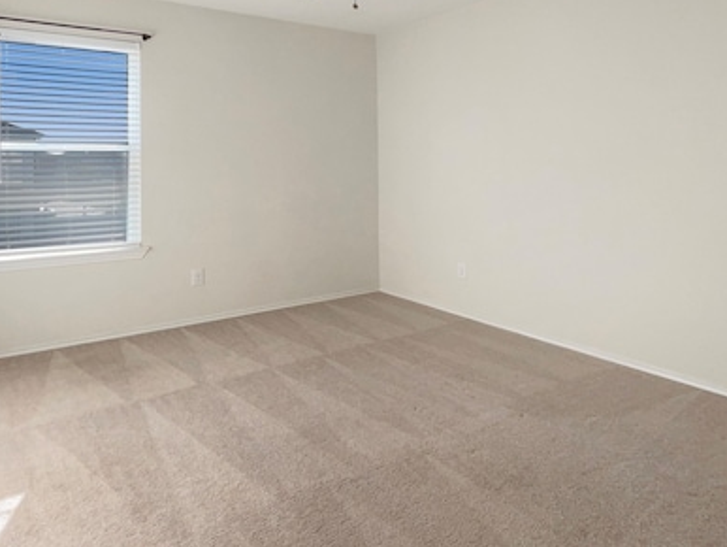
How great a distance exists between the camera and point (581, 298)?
12.5 ft

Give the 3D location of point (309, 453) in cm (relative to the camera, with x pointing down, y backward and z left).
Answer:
(76, -248, 23)

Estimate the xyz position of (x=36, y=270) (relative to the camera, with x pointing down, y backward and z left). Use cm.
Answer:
(-2, -374, 217)

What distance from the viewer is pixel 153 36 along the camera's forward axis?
396 cm

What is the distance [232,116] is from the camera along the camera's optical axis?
4.39 metres

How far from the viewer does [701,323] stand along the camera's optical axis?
319 centimetres

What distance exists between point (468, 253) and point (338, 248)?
122 centimetres

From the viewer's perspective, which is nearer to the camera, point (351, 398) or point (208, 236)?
point (351, 398)

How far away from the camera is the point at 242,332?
4190mm

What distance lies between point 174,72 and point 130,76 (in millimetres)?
305

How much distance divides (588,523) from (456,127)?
10.6ft

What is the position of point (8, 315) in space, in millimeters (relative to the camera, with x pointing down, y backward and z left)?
(268, -3667, 2299)

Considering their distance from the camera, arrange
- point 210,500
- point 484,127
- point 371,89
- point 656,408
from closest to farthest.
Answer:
point 210,500, point 656,408, point 484,127, point 371,89

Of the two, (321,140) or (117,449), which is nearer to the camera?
(117,449)

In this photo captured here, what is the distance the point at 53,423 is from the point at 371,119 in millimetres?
3632

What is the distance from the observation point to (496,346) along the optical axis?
3920mm

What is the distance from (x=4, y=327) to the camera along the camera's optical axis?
144 inches

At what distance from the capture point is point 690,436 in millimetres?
2660

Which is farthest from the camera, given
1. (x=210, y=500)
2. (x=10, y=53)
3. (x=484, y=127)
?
(x=484, y=127)

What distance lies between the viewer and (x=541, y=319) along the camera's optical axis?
4064mm

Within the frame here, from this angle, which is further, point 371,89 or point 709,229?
point 371,89

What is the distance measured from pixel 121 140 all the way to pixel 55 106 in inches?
18.0

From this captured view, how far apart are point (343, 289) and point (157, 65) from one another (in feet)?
7.99
